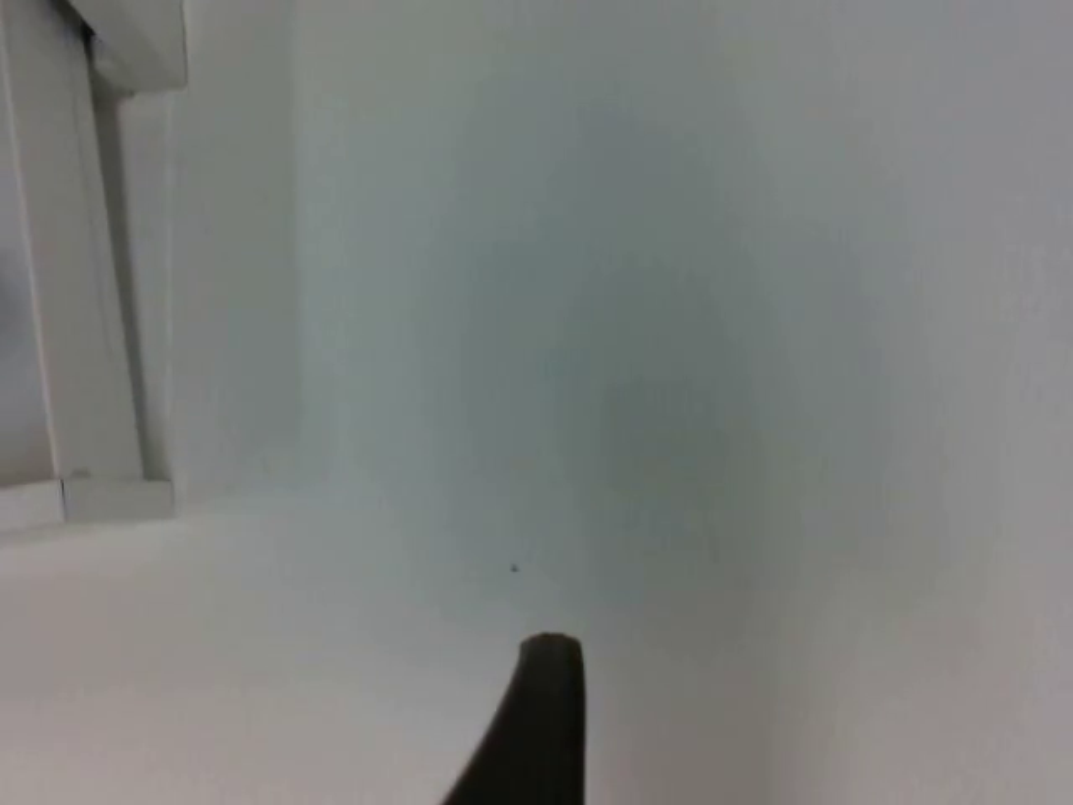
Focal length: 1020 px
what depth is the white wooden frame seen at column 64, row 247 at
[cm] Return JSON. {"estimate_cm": 30.9}
